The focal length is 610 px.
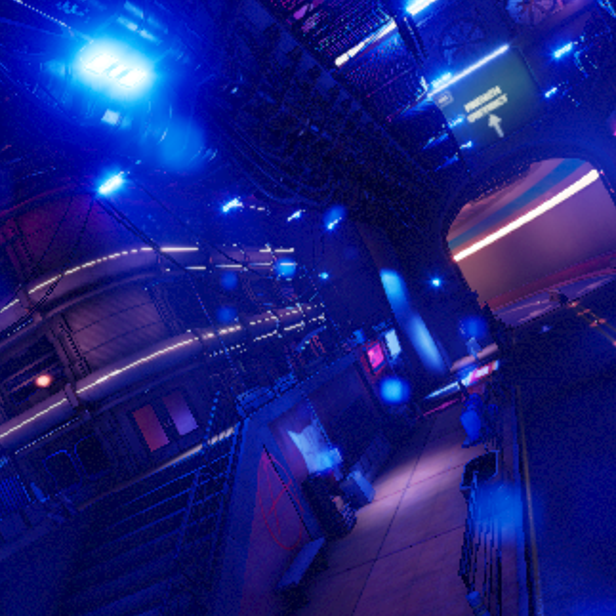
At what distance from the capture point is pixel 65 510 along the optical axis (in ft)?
66.4

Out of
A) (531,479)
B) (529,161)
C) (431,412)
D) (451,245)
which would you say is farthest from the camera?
(451,245)

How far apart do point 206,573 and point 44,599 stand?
20.2ft

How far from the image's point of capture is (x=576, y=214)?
5812 cm

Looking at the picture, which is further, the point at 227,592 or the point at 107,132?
the point at 227,592

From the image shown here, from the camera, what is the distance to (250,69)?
14848mm

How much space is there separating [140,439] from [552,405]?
17.2 m

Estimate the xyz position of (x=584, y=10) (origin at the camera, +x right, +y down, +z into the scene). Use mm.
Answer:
(19002, -20335, 41480)

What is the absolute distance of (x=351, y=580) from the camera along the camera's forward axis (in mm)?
14960

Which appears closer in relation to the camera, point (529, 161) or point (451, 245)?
point (529, 161)

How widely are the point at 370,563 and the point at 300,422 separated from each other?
7.03m

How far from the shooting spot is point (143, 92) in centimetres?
1059

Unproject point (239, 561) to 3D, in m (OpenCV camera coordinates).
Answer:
(-1.60, 6.02, 14.41)

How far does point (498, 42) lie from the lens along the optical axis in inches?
1822

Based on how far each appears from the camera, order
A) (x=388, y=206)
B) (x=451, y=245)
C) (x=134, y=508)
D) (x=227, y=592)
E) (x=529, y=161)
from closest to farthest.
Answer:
(x=227, y=592) → (x=134, y=508) → (x=388, y=206) → (x=529, y=161) → (x=451, y=245)

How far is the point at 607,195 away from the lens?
50072 mm

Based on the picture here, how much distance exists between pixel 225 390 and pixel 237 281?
917 cm

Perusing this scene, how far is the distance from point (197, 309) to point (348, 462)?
12.8 metres

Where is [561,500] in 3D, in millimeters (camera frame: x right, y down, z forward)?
(5861, 4445, 13736)

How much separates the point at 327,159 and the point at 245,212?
23.5 meters

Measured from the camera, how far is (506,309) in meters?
68.3

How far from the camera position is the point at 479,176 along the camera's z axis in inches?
1854

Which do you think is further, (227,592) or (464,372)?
(464,372)
